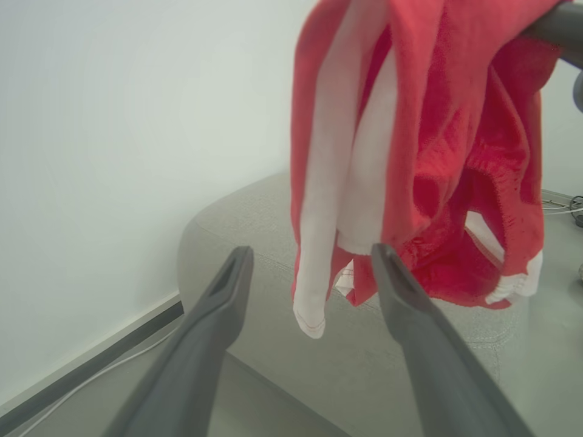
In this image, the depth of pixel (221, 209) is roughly 57.4 cm.
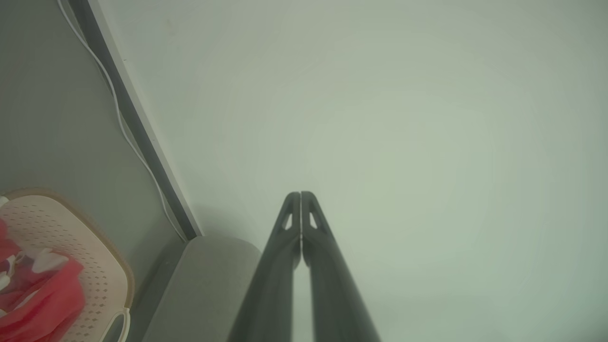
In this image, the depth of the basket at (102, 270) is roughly 40.6 cm.
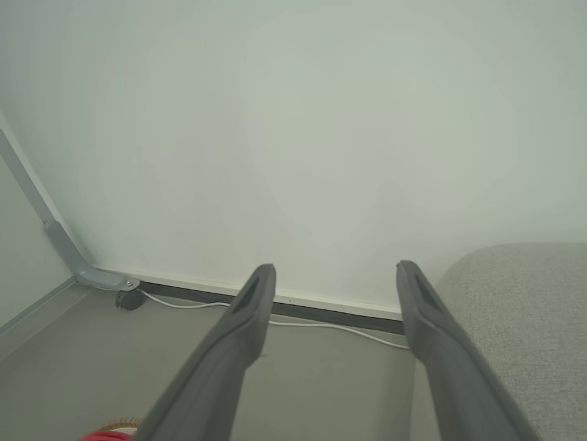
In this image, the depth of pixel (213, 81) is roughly 53.4 cm.
